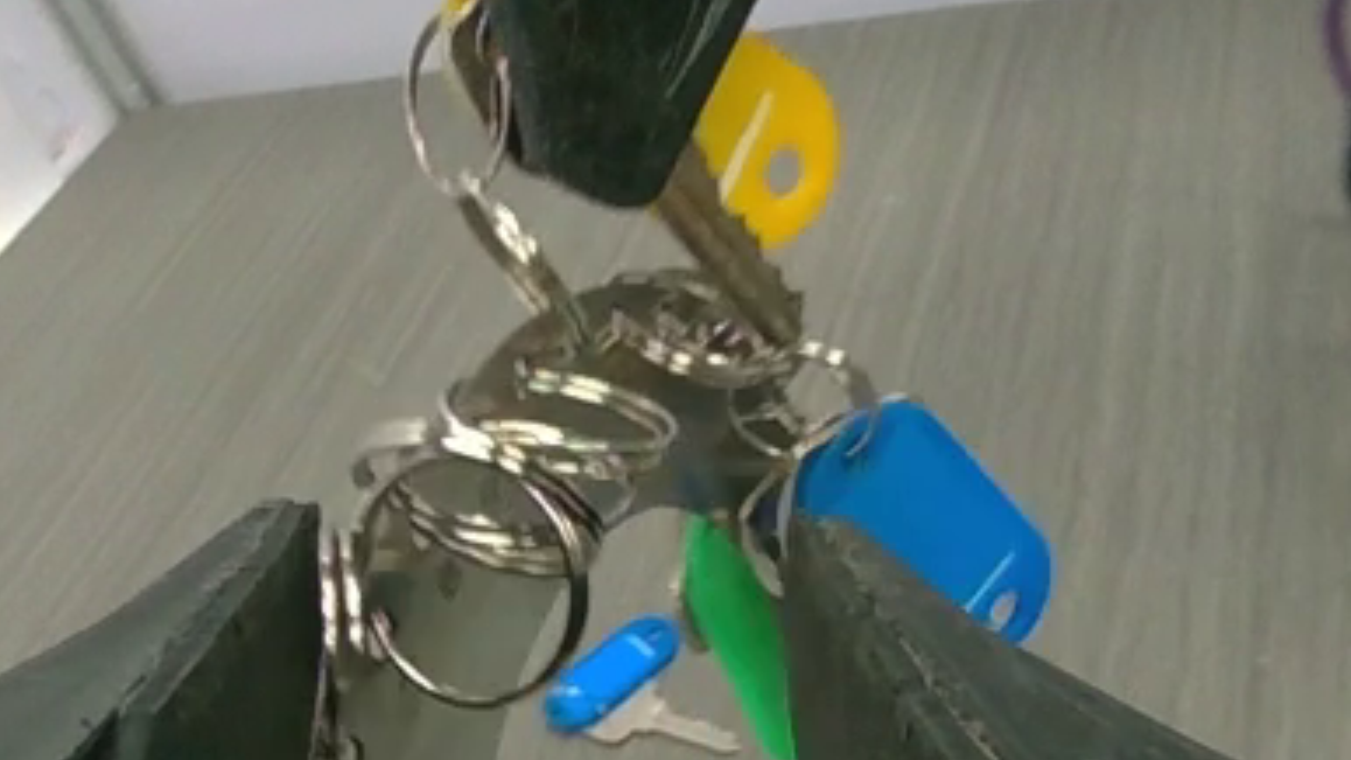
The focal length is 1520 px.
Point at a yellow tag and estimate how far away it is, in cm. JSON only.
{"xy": [764, 120], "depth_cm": 15.9}
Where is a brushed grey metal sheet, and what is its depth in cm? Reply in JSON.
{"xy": [1093, 267], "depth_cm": 52.7}
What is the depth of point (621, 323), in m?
0.150
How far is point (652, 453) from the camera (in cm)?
15.0
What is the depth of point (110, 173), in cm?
88.2
